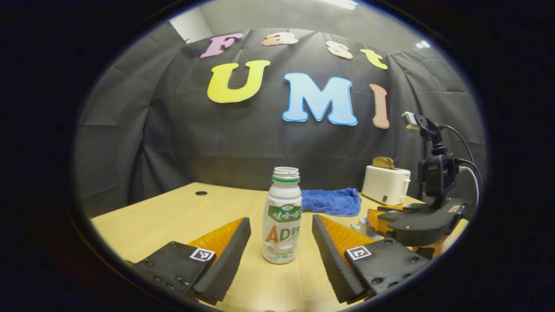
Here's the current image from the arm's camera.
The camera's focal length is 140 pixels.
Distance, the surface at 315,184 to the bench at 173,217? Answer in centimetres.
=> 62.3 centimetres
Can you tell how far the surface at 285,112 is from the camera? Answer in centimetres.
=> 61.1 centimetres
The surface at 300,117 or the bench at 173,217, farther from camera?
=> The surface at 300,117
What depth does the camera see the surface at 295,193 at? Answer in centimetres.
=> 18.9 centimetres
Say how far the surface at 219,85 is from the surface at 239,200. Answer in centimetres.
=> 64.1 centimetres
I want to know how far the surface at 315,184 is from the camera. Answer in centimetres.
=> 66.7 centimetres
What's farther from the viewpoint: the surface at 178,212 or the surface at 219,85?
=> The surface at 219,85
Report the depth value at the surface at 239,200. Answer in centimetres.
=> 51.2 centimetres
